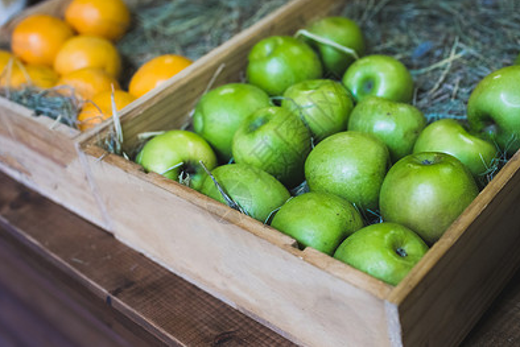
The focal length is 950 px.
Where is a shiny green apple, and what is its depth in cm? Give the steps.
Location: (426, 193)
Opposite edges: (380, 210), (471, 177)
Size in pixels = √((471 - 380)² + (210 - 177)²) = 97 px
Actual size ≈ 7.7 cm
Distance from the camera = focal length · actual size / size in pixels = 950 · 7.7 / 97 = 75.4 cm
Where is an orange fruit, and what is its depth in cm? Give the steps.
Location: (87, 56)
Opposite edges: (56, 56), (119, 56)
Size in pixels = 119 - 56 = 63 px
Actual size ≈ 7.0 cm
Distance from the camera = focal length · actual size / size in pixels = 950 · 7.0 / 63 = 105.6 cm
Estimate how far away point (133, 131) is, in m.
0.897
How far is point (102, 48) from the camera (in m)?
1.064
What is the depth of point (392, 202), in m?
0.767
